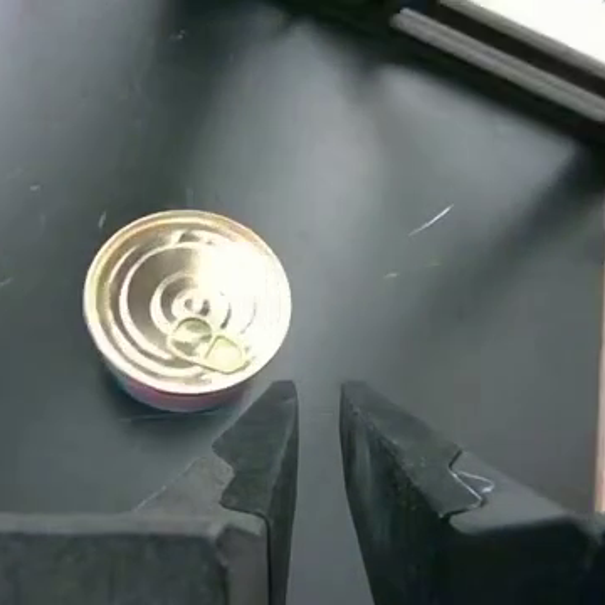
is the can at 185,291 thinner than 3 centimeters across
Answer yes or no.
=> no
